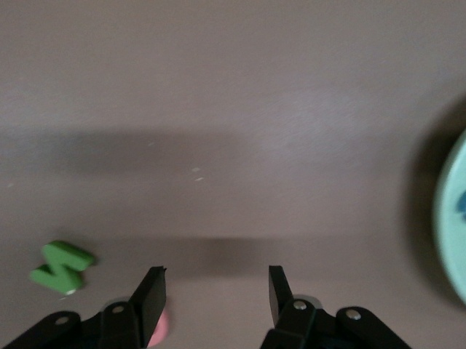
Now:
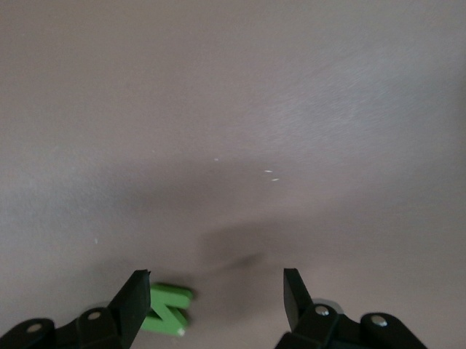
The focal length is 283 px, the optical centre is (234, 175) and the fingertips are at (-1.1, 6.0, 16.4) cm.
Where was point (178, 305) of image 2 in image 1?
[77, 267]
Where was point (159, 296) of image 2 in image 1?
[59, 255]
